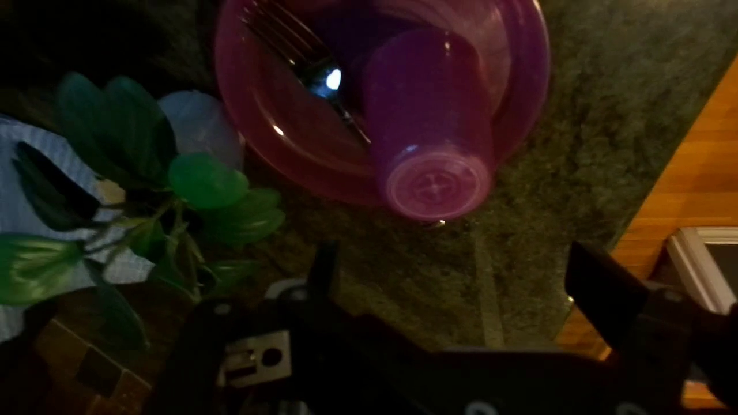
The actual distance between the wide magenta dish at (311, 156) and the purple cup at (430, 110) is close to twelve centimetres.
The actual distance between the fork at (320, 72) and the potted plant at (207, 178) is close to nine centimetres.
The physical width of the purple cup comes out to six centimetres.
